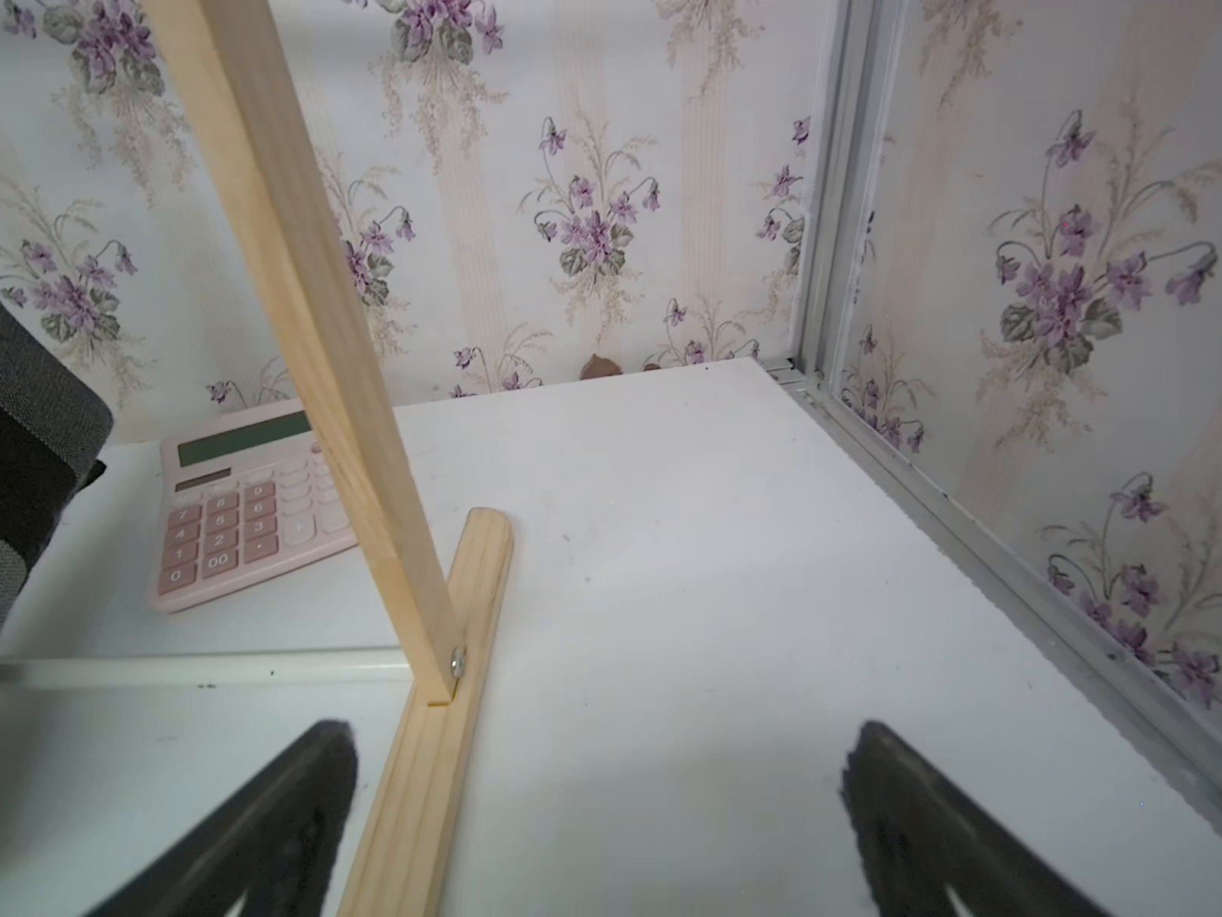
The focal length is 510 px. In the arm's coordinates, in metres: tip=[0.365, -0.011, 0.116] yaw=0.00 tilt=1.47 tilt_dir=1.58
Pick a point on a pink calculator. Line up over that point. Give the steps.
Pink calculator: at (247, 507)
Spot straight below the gripper: below the picture
Error right in the picture ~ -0.232 m
Error up in the picture ~ 0.211 m
Picture right, in the arm's axes = (cos(yaw), sin(yaw)) = (cos(0.00), sin(0.00)) = (1.000, 0.000)
Picture up, in the arm's axes = (-sin(yaw), cos(yaw)) = (0.000, 1.000)
Move = error right * picture right + error up * picture up = -0.232 * (1.000, 0.000) + 0.211 * (0.000, 1.000) = (-0.232, 0.211) m
Target = tip + move = (0.365, -0.011) + (-0.232, 0.211) = (0.133, 0.200) m
Distance to move = sqrt((-0.232)**2 + 0.211**2) = 0.314 m
Lined up to begin with (within 0.02 m)? 0.314 >= 0.02, so no
